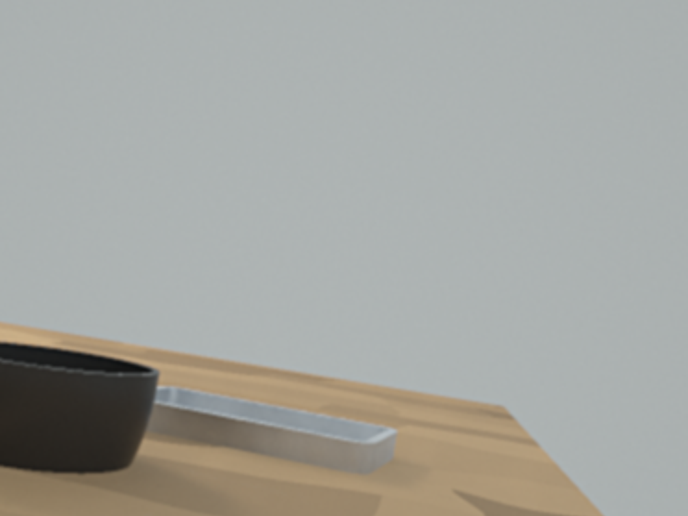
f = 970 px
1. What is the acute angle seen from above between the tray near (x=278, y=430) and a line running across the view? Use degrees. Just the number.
13
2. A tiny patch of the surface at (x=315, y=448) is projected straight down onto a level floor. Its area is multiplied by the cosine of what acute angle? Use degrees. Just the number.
90
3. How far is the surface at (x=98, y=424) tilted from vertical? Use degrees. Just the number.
7
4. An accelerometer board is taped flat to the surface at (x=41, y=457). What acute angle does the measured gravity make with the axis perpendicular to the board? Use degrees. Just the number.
74
